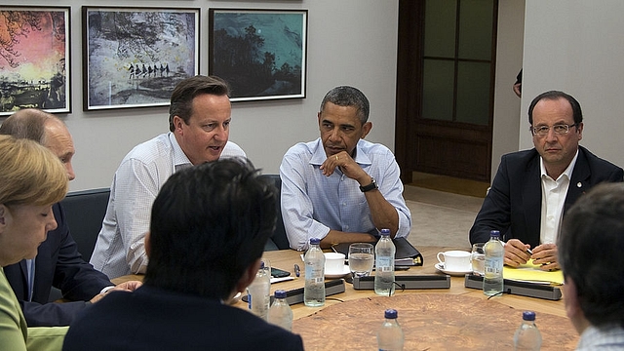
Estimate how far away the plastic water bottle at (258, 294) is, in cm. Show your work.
Endpoints: (261, 260), (259, 317)
Physical span: about 17.7 cm
Span in pixels = sqrt((261 - 259)^2 + (317 - 260)^2) = 57 px
Focal length: about 880 px
Distance = focal length * physical span / span in pixels = 880 * 17.7 / 57 = 273.3 cm
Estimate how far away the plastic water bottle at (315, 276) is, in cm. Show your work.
Endpoints: (314, 237), (315, 307)
Physical span: about 22.7 cm
Span in pixels = sqrt((315 - 314)^2 + (307 - 237)^2) = 70 px
Distance = focal length * physical span / span in pixels = 880 * 22.7 / 70 = 285.4 cm
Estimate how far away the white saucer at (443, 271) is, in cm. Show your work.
Endpoints: (434, 265), (471, 273)
Physical span: about 14.0 cm
Span in pixels = sqrt((471 - 434)^2 + (273 - 265)^2) = 38 px
Distance = focal length * physical span / span in pixels = 880 * 14.0 / 38 = 324.2 cm
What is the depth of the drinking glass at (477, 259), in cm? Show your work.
Endpoints: (477, 243), (477, 275)
Physical span: about 11.8 cm
Span in pixels = 275 - 243 = 32 px
Distance = focal length * physical span / span in pixels = 880 * 11.8 / 32 = 324.5 cm
